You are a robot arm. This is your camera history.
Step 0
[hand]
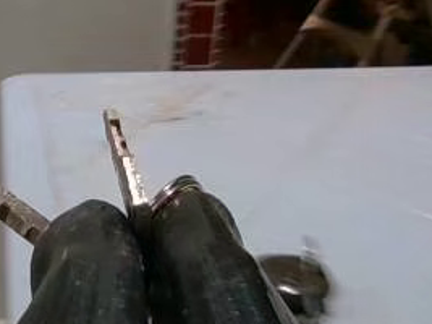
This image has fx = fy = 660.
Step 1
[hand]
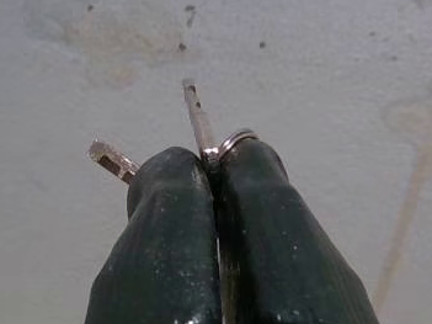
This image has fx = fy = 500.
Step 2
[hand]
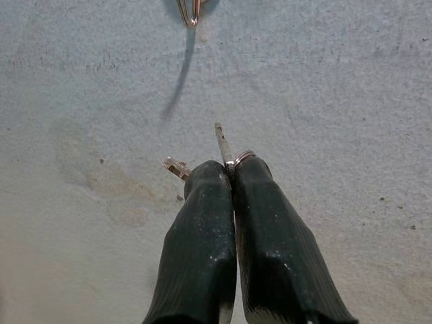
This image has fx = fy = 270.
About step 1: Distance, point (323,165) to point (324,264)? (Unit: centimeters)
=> 31.3 cm
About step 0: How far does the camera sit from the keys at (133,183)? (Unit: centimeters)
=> 11.9 cm
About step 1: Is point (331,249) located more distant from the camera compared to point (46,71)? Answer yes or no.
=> No
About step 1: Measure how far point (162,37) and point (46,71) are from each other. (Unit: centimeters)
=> 9.2 cm
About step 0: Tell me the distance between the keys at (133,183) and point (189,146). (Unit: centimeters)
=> 33.4 cm
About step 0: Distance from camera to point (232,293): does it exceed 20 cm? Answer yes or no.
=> No
